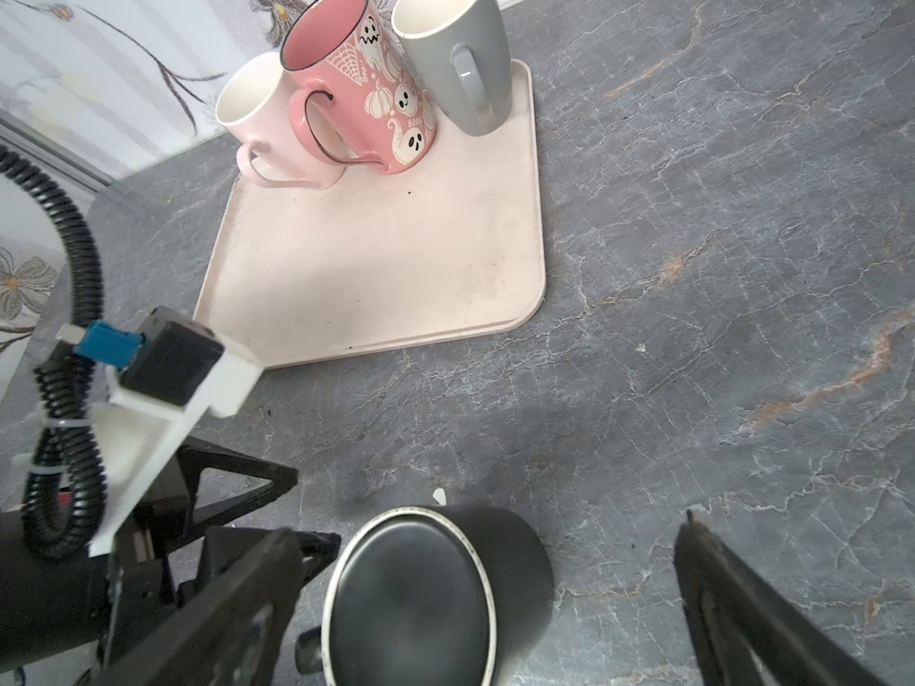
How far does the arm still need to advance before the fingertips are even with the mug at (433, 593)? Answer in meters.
0.032 meters
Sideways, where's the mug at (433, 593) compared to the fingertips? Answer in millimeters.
Left 20 millimeters
